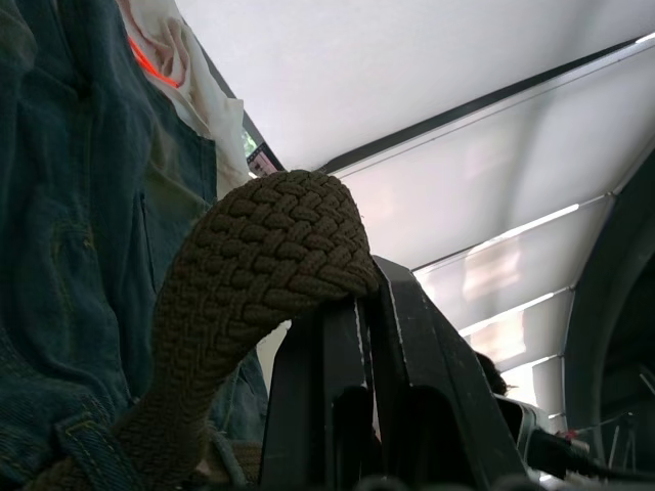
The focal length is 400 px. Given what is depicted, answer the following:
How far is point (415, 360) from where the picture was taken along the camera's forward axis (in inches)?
2.49

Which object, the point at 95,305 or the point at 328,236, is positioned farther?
the point at 95,305

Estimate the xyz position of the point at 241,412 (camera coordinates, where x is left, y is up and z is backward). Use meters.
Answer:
(0.066, -0.134, -0.316)

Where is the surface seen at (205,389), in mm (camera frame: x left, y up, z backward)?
(25, -31, -84)

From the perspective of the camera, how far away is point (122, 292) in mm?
247

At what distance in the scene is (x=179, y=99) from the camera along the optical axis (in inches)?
20.43

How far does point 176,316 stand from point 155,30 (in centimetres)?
54.6

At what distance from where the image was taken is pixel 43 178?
22.3cm

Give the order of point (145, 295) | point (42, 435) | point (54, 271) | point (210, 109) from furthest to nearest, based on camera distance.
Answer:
point (210, 109)
point (145, 295)
point (54, 271)
point (42, 435)

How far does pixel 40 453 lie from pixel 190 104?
473mm

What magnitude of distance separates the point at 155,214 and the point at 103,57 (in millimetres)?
127

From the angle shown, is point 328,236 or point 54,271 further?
point 54,271

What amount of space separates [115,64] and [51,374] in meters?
0.252

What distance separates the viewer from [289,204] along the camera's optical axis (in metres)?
0.079

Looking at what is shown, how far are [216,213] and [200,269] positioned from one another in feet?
0.038

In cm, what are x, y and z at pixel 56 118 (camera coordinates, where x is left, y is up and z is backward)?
(16.8, 7.8, -25.0)

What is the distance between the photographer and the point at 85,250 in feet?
0.760

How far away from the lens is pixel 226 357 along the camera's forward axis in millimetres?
76

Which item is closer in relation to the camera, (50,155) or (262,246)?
(262,246)

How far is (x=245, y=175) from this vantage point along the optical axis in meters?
0.664

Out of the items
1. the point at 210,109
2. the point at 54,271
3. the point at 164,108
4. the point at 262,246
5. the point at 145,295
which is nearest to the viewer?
the point at 262,246

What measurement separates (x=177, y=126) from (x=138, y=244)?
10.54 inches

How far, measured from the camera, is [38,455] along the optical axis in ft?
0.491
